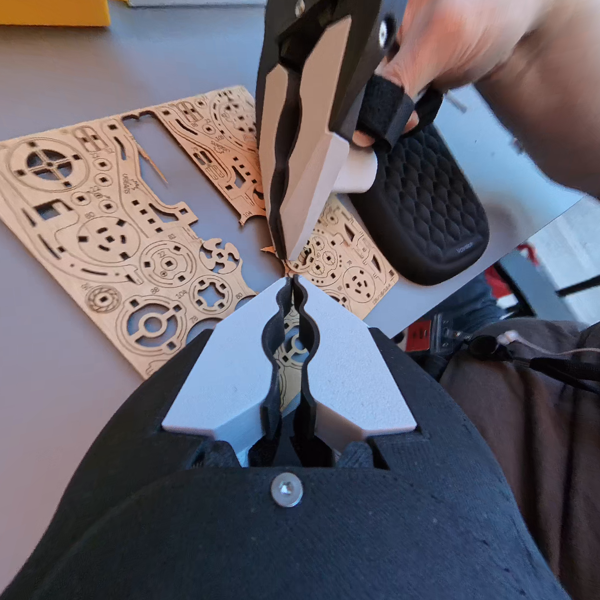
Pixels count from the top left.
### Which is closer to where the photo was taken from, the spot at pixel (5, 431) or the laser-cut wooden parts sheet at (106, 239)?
The spot at pixel (5, 431).

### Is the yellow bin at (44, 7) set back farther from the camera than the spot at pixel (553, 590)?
Yep.

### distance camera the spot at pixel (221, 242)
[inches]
6.1 inches.

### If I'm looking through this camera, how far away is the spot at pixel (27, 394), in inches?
4.1 inches.

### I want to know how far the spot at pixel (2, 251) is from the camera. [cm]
11.4 centimetres.

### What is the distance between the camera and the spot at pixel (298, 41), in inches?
5.5 inches.

